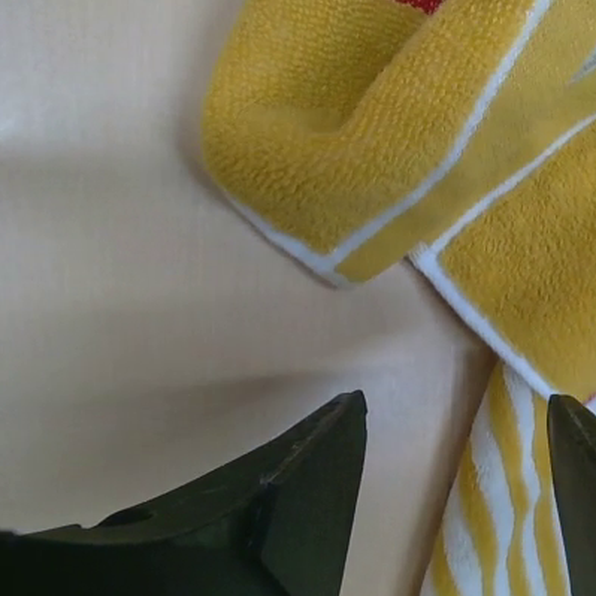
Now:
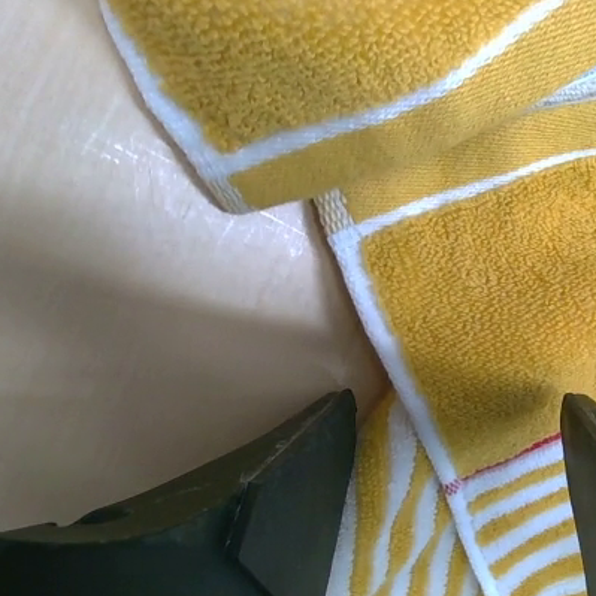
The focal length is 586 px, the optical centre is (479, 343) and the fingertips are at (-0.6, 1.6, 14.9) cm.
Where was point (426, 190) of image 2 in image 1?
[474, 198]
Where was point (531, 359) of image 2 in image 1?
out of view
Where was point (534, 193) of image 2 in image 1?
[564, 164]
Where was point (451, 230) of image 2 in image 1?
[506, 219]
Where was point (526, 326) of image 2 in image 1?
[590, 277]
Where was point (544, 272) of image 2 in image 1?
[595, 224]
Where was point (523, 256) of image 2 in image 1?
[574, 217]
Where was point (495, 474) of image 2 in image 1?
out of view
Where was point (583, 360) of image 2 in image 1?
out of view
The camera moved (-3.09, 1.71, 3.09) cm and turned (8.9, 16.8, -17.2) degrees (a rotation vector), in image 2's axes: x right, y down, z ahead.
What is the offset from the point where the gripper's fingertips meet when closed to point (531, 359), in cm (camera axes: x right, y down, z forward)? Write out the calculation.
In image 1: out of view, so can't triangulate
Estimated depth ≈ 15.5 cm
Right of the camera = (x - centre x) · depth / focal length = (531 - 479) · 15.5 / 586 = 1.4 cm
Down from the camera = (y - centre y) · depth / focal length = (359 - 343) · 15.5 / 586 = 0.4 cm
From the fingertips = (right, down, depth) - fingertips = (1.4, 0.4, 15.5) - (-0.6, 1.6, 14.9) = (2.0, -1.2, 0.6) cm
Between the fingers? maybe
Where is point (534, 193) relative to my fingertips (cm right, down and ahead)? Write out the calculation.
In image 1: (564, 164)
Lens distortion: small
Corrected for the turn = (564, 164) rotated by (-8.9, -16.8, 17.2) degrees = (427, 267)
Shift in x = 427 - 534 = -107 px
Pixels from centre = 427 - 479 = -52 px
Depth = (focal length · move right - pixels from centre · move ahead) / shift = (586 · (-3.09) - (-52) · 3.09) / (-107) = (-1810.74 - (-160.68)) / (-107) = -1650.06 / (-107) = 15.4 cm
Right of the camera = (x - centre x) · depth / focal length = (534 - 479) · 15.4 / 586 = 1.4 cm
Down from the camera = (y - centre y) · depth / focal length = (193 - 343) · 15.4 / 586 = -3.9 cm
From the fingertips = (right, down, depth) - fingertips = (1.4, -3.9, 15.4) - (-0.6, 1.6, 14.9) = (2.0, -5.5, 0.5) cm
Between the fingers? no
